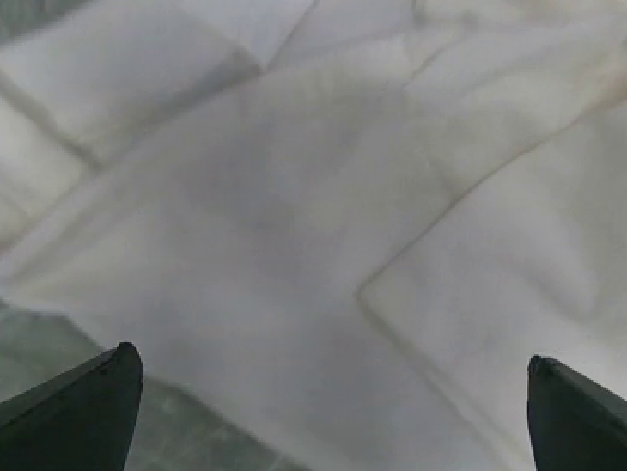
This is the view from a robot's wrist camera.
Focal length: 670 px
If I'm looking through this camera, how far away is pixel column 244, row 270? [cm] ~19.8 cm
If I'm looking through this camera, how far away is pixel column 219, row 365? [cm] ~20.6 cm
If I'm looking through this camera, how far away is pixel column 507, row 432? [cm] ~23.2 cm
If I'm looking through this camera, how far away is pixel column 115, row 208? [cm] ~18.7 cm
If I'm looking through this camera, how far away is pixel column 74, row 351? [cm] ~19.7 cm
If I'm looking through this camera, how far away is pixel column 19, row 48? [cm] ~17.1 cm
